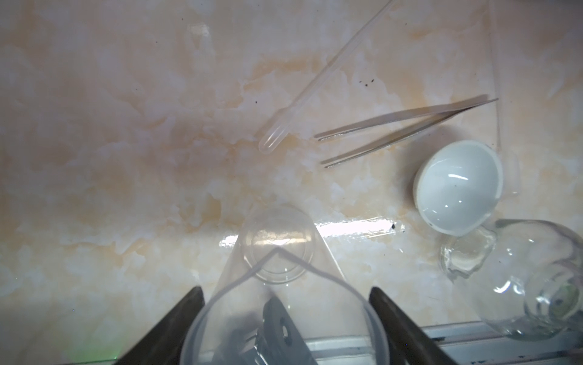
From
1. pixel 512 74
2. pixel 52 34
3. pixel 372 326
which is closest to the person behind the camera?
pixel 372 326

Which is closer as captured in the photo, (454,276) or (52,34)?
(52,34)

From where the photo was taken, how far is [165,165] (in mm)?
152

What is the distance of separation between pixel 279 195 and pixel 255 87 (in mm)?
77

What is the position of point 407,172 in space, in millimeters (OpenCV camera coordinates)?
(101, -7, 165)

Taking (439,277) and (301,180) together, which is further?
(439,277)

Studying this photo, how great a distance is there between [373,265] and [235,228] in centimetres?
12.1

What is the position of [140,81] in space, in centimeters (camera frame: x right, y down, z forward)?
(-10.0, -6.6, 14.2)

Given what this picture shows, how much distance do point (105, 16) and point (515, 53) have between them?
0.980 ft

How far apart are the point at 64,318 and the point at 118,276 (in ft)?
0.184

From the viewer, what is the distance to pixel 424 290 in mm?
183

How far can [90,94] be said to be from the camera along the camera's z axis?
14.2 cm

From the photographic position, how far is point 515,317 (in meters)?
0.141

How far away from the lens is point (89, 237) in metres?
0.156

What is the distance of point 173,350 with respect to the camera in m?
0.069

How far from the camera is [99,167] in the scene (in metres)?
0.149

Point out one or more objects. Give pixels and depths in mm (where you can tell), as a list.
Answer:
- clear beaker (274, 243)
- dropper (279, 129): 154 mm

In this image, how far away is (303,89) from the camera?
5.93 inches
